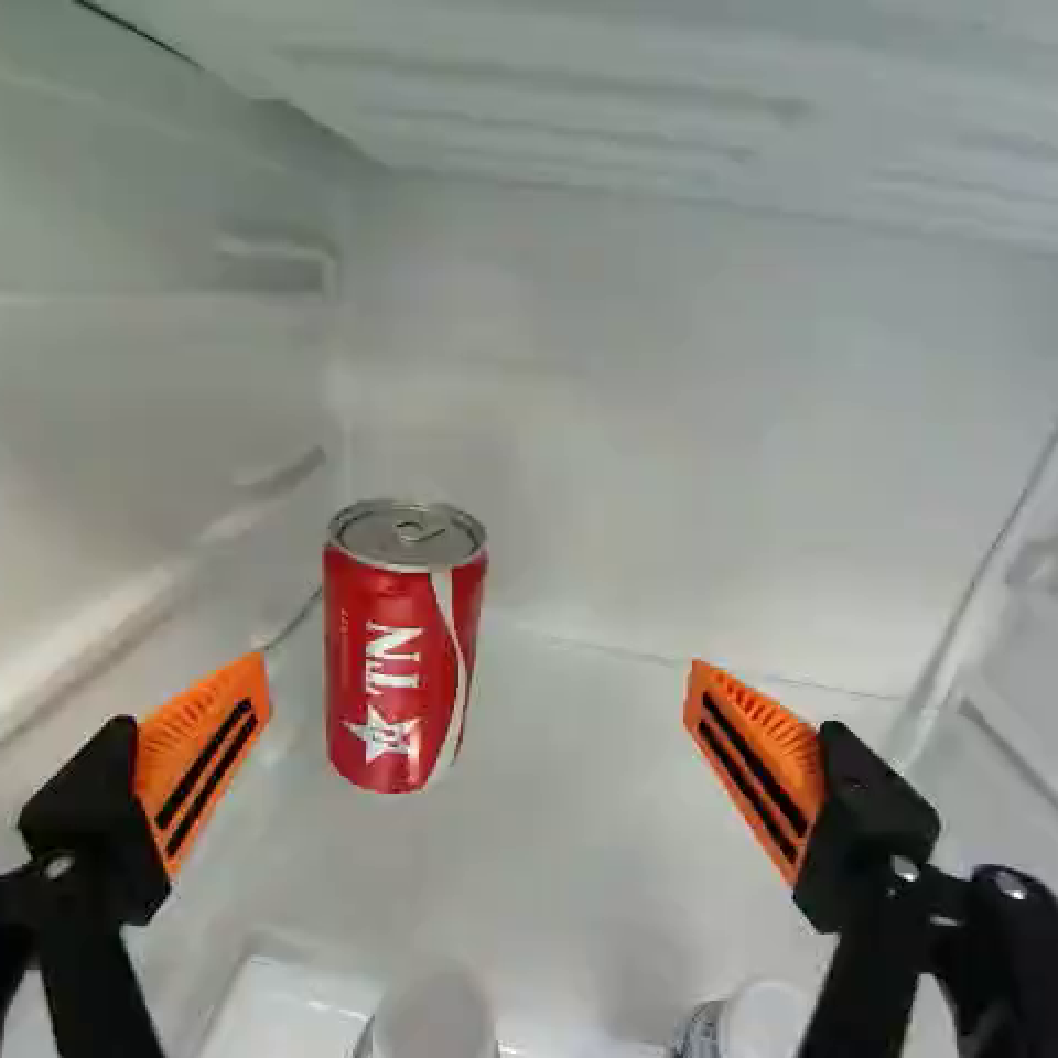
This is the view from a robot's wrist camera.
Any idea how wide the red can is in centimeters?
5.2
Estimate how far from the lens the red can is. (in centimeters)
17.1
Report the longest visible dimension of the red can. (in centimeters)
11.1
